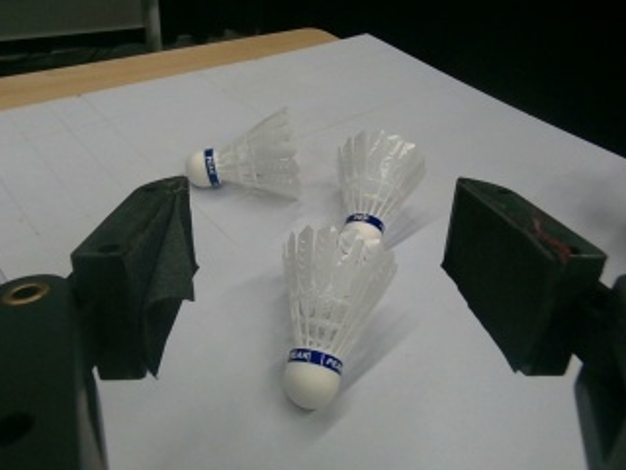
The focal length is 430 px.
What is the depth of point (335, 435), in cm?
19.2
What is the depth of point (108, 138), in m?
0.331
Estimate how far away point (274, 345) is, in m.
0.221
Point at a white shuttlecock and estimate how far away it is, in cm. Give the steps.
Location: (341, 269)
Endpoints: (283, 376), (353, 232)
Apparent span = √((353 - 283)² + (376 - 232)²) = 160 px
True span ≈ 7.4 cm
Distance from the camera = focal length × true span / apparent span = 430 × 7.4 / 160 = 19.9 cm
